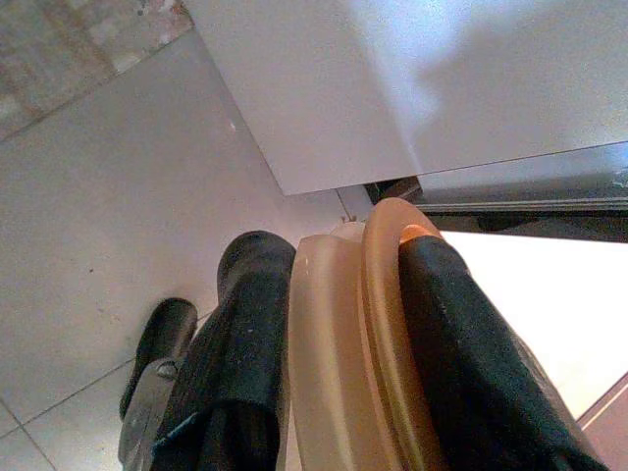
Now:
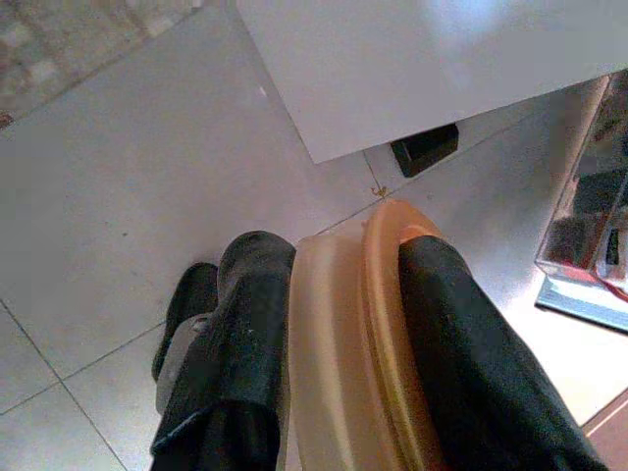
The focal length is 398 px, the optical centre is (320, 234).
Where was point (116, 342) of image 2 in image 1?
[81, 382]
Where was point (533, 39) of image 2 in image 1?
[474, 119]
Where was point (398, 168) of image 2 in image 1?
[367, 199]
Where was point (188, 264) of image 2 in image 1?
[158, 300]
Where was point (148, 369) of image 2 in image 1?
[115, 410]
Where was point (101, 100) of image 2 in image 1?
[66, 136]
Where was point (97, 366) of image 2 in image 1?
[61, 408]
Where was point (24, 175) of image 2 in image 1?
out of view
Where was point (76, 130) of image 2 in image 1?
[39, 167]
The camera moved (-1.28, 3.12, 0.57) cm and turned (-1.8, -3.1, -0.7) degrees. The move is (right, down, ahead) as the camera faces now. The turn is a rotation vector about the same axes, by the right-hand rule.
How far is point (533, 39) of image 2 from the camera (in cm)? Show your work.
Same point in image 1: (474, 119)
Lens distortion: small
Without the rotation = (474, 119) rotated by (1.8, 3.1, 0.7) degrees = (502, 105)
Shift in y = 105 − 39 = 66 px
Pixels from centre = 105 − 234 = -129 px
Depth = (focal length × move down − pixels from centre × move ahead) / shift = (398 × 3.12 − (-129) × 0.57) / 66 = (1241.76 − (-73.53)) / 66 = 1315.29 / 66 = 19.9 cm
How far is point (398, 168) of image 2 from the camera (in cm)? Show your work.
Same point in image 1: (367, 199)
Lens distortion: small
Without the rotation = (367, 199) rotated by (1.8, 3.1, 0.7) degrees = (390, 187)
Shift in y = 187 − 168 = 19 px
Pixels from centre = 187 − 234 = -47 px
Depth = (focal length × move down − pixels from centre × move ahead) / shift = (398 × 3.12 − (-47) × 0.57) / 19 = (1241.76 − (-26.79)) / 19 = 1268.55 / 19 = 66.8 cm
